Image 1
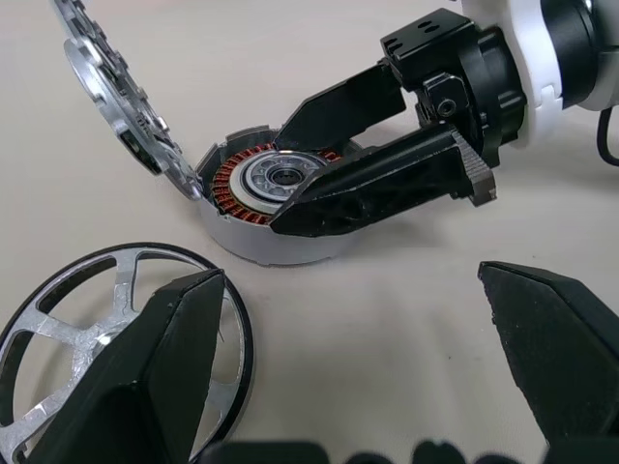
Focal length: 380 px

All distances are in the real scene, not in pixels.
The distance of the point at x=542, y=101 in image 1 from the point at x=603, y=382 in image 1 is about 10.8 cm.
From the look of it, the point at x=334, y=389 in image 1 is 14.1 cm from the camera.
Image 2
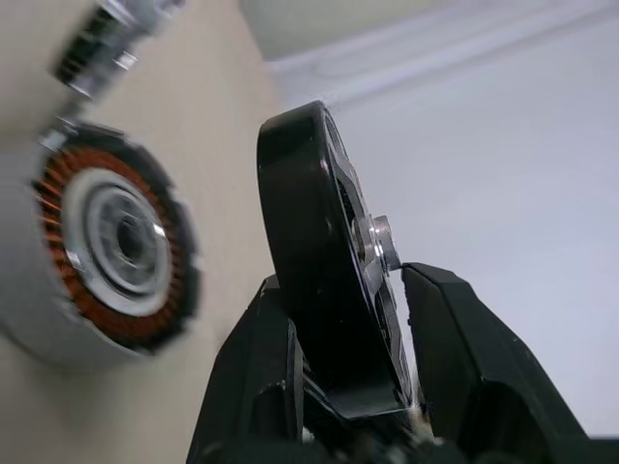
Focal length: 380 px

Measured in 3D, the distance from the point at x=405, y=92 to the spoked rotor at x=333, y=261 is 97.7 cm.
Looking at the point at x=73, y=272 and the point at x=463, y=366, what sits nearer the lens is the point at x=463, y=366.
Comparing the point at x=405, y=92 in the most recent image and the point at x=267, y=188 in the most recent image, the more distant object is the point at x=405, y=92 in the most recent image.
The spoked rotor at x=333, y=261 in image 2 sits 7.6 cm from the camera.
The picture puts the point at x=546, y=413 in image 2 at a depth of 6.2 cm.
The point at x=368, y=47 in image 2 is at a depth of 98.9 cm.
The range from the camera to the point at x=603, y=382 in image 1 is 6.3 cm.
